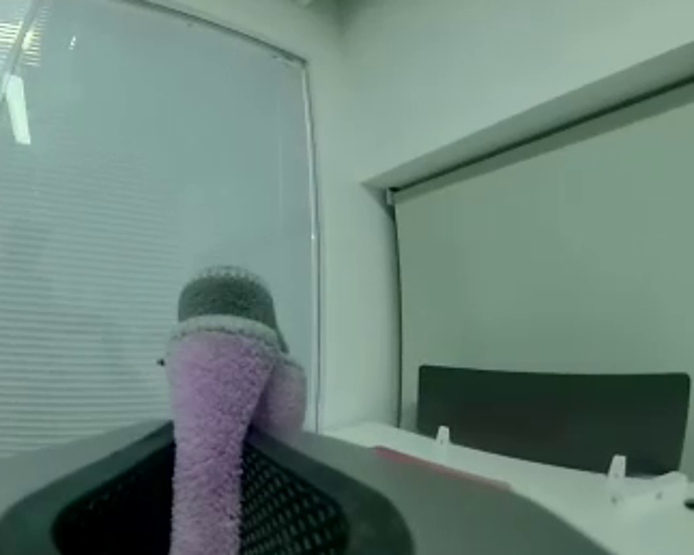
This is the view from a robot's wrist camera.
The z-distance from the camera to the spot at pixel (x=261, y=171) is 1.214 metres.
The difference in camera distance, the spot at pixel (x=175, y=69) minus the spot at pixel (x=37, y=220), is 0.372 metres.
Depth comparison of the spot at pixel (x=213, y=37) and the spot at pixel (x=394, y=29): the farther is the spot at pixel (x=394, y=29).
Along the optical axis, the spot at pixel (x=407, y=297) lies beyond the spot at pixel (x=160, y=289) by 0.681 metres.
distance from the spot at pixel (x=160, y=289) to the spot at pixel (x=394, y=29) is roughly 1.704 metres
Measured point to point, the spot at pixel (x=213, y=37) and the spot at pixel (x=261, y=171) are 0.680 metres apart.
